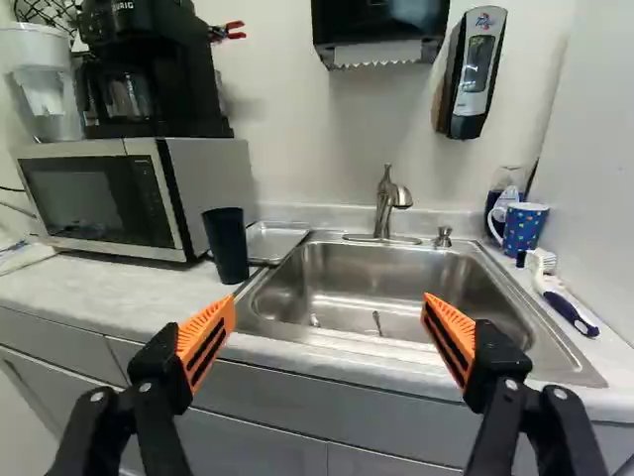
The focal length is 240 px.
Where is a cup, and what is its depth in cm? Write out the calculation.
Pixel: (527, 217)
Endpoints: (518, 202), (518, 250)
Size in pixels = 250 − 202 = 48 px
Physical size ≈ 12.7 cm
Depth = focal length × physical size ÷ size in pixels = 240 × 12.7 ÷ 48 = 63.5 cm
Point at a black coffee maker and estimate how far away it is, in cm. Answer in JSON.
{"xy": [146, 74], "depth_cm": 58.8}
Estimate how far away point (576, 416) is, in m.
0.088
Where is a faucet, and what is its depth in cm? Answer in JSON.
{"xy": [392, 195], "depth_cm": 56.3}
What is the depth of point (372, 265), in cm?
76.9
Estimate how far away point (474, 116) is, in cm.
62.3
